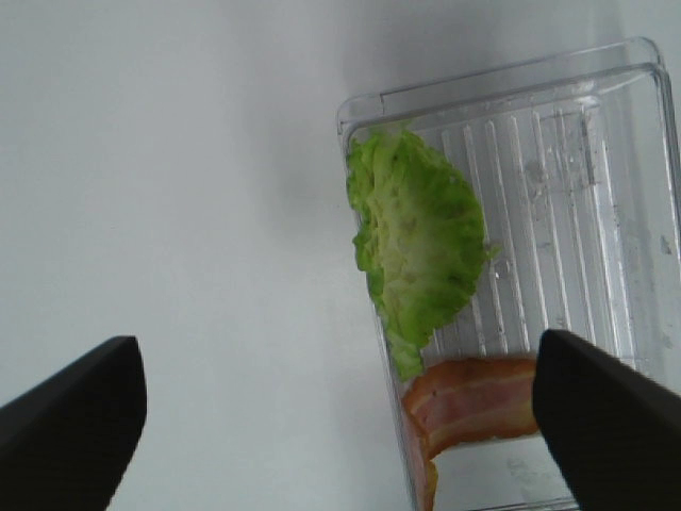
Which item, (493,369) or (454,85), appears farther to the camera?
(493,369)

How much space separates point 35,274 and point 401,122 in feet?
0.694

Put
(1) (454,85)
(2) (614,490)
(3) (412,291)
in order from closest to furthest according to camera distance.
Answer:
(2) (614,490)
(1) (454,85)
(3) (412,291)

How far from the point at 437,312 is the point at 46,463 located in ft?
0.693

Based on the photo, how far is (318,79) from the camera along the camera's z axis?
0.267m

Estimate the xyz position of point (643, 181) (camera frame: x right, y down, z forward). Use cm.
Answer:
(15.0, -2.5, 26.1)

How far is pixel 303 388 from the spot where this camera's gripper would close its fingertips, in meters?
0.174

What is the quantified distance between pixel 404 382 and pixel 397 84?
0.151 m

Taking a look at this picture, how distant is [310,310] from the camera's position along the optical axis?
0.281 m

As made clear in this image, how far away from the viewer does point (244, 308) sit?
0.283 metres

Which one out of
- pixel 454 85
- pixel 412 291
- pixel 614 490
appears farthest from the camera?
pixel 412 291

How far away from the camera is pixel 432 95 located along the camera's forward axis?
22.1 cm

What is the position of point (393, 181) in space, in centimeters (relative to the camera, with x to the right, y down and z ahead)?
(2.6, -2.4, 25.0)

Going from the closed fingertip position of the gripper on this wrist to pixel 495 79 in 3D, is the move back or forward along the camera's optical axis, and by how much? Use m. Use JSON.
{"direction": "forward", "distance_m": 0.099}

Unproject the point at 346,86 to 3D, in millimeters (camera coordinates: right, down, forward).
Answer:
(4, -74, 267)

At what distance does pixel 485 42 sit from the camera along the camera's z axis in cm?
26.0

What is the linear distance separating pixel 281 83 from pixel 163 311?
0.137 metres

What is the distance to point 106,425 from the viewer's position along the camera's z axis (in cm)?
10.2

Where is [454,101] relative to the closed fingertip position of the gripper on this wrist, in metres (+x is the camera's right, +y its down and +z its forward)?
(0.049, -0.086, 0.099)

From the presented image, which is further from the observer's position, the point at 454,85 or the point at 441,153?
the point at 441,153

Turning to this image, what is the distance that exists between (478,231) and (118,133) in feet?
0.632

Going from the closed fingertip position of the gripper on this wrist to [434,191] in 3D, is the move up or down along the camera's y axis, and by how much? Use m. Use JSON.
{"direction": "up", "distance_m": 0.052}

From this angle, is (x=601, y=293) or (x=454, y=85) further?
(x=601, y=293)

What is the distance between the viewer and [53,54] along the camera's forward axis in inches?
10.80

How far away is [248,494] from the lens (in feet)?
0.968

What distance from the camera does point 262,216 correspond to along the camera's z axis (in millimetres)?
276

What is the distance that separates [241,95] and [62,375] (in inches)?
7.82
